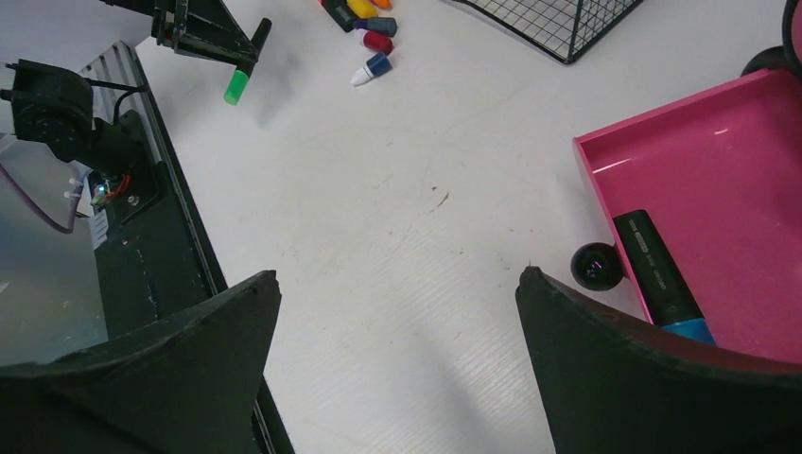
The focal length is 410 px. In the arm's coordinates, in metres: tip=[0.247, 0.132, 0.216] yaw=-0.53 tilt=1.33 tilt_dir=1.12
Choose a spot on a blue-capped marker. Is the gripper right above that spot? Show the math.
Blue-capped marker: pixel (376, 66)
Going straight down, the gripper lands at: (480, 356)
Offset right in the image ≈ -0.090 m
Offset up in the image ≈ 0.324 m
Image right, in the arm's axes = (cos(yaw), sin(yaw)) = (cos(-0.53), sin(-0.53)) = (0.863, -0.506)
Image up, in the arm's axes = (-sin(yaw), cos(yaw)) = (0.506, 0.863)
Move = offset right × image right + offset up × image up = -0.090 × (0.863, -0.506) + 0.324 × (0.506, 0.863) = (0.086, 0.325) m
New position = tip + move = (0.247, 0.132) + (0.086, 0.325) = (0.333, 0.457) m
Distance to move = √(0.086² + 0.325²) = 0.336 m
Lined up (within 0.02 m)? 0.336 ≥ 0.02, so no
